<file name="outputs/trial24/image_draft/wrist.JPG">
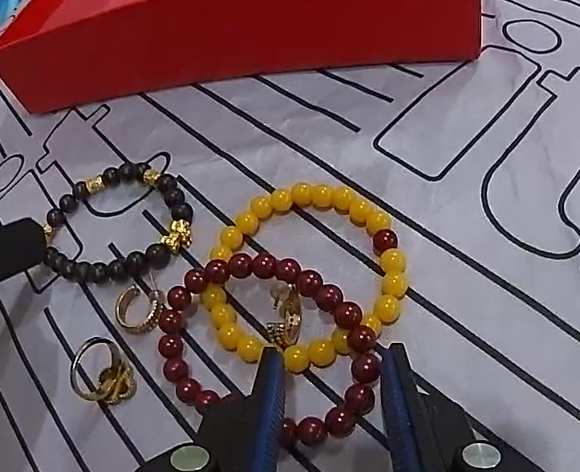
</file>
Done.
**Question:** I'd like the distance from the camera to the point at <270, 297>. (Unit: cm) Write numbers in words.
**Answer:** fifteen centimetres

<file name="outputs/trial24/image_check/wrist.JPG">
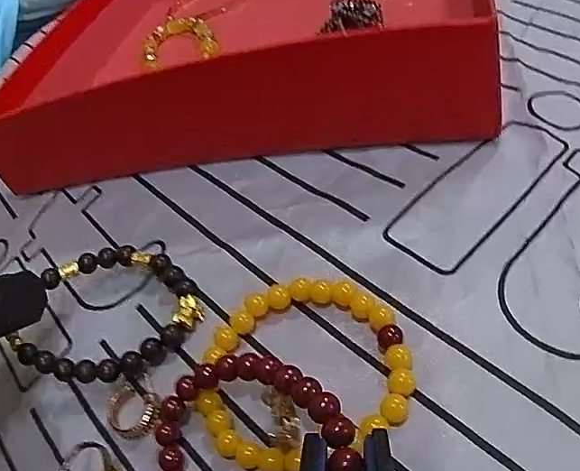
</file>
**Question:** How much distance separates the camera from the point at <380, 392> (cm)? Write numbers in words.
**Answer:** fifteen centimetres

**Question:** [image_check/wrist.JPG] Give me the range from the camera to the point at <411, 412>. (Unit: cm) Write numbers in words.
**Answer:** fourteen centimetres

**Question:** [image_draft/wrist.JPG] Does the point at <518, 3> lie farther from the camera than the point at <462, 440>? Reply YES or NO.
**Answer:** YES

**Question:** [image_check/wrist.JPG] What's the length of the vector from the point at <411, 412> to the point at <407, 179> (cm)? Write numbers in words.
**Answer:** nine centimetres

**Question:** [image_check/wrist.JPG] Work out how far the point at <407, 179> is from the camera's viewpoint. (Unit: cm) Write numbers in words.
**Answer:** twenty centimetres

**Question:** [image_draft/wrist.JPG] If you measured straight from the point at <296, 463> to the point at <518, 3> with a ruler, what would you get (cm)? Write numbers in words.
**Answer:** twenty-two centimetres

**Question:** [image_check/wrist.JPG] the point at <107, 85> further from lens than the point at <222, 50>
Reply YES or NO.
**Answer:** NO

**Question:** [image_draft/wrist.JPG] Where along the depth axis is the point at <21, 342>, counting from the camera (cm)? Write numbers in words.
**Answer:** seventeen centimetres

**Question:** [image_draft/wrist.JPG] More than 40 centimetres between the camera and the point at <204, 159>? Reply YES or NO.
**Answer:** NO

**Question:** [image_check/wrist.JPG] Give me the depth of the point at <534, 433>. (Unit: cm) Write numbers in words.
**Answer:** thirteen centimetres

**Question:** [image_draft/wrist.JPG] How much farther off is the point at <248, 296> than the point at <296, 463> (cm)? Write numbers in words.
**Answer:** three centimetres

